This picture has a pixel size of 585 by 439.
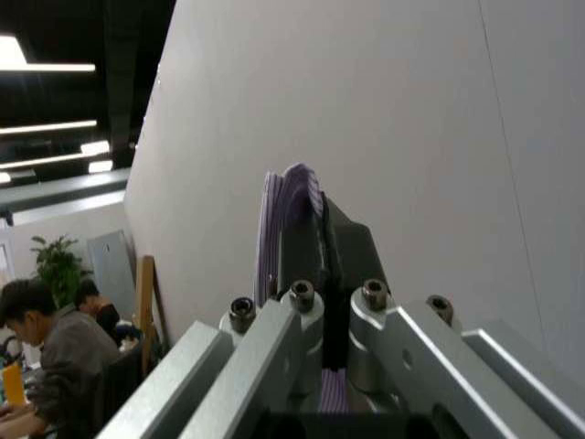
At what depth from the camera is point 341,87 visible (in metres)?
0.78

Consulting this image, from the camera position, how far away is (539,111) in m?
0.46

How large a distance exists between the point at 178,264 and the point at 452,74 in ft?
7.35

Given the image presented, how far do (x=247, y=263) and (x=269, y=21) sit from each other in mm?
772

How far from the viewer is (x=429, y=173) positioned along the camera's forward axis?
2.029 ft

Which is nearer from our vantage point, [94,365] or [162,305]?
[94,365]

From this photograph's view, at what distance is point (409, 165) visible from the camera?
653 mm

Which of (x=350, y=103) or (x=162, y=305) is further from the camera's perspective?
(x=162, y=305)

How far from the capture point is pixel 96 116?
4868 millimetres

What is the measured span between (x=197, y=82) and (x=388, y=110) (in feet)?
3.75

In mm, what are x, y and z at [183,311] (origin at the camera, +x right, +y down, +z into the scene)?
(-910, 573, 2519)

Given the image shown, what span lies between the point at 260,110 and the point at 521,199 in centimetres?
83.3

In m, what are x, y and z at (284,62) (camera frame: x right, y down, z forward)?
(-0.017, -0.378, 0.939)

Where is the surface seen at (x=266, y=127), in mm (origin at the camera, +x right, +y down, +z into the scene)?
(-86, -257, 1081)

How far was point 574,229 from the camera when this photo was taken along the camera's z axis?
446 millimetres

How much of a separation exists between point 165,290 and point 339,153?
8.708 ft

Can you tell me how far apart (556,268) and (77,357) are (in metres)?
1.75

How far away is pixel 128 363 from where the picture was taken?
5.161ft

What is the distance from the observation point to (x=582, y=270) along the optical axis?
1.463 feet

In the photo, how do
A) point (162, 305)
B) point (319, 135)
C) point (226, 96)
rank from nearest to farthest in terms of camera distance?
point (319, 135) → point (226, 96) → point (162, 305)

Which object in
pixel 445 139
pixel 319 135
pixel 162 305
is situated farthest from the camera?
pixel 162 305

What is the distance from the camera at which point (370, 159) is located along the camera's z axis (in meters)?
0.73

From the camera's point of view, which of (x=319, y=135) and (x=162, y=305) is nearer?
(x=319, y=135)
